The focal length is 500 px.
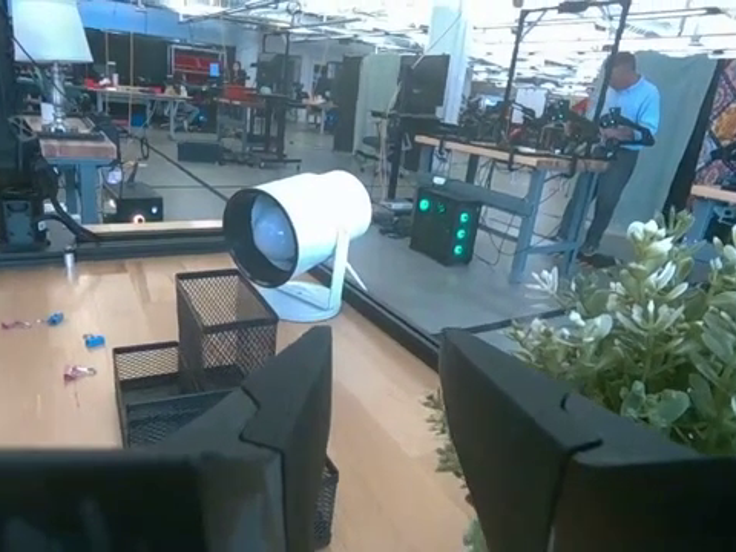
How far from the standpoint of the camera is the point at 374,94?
13.855ft

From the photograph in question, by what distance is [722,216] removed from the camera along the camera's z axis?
2941 millimetres

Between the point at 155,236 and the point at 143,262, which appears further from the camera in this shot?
the point at 155,236

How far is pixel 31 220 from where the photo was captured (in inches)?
24.37

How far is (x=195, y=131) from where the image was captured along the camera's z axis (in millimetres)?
4345

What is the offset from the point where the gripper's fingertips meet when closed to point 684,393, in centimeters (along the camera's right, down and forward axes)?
(8.4, 1.4, 3.2)

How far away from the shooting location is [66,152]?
169.5 centimetres

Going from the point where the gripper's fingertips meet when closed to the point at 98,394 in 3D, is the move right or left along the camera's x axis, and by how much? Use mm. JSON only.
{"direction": "left", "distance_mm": 227}

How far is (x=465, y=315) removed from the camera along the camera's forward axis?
2.959 metres

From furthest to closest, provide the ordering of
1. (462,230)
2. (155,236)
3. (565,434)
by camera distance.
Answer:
(462,230) > (155,236) > (565,434)

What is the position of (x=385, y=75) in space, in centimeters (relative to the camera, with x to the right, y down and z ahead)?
(14.1, -167.9, 416.8)

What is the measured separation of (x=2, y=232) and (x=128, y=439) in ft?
1.452

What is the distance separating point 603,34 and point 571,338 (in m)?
3.856

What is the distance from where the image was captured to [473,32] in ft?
12.383

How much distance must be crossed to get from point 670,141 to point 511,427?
426.5cm

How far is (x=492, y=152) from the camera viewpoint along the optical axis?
303.0 cm

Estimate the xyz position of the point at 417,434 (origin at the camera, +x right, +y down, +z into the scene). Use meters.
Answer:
(0.040, 0.129, 0.406)

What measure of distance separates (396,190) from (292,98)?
1236 mm

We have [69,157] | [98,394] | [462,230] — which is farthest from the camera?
[462,230]

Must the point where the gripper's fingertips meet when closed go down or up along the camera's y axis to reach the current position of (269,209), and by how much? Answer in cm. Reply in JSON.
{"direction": "up", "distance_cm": 9.0}

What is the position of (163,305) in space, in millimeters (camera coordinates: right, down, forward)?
(-242, 35, 570)

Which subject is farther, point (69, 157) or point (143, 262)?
point (69, 157)

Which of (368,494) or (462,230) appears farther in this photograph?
(462,230)

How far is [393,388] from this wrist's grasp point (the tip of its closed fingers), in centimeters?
36.6

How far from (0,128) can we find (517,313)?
9.411 ft

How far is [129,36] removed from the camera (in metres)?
4.013

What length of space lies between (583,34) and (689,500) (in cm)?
396.1
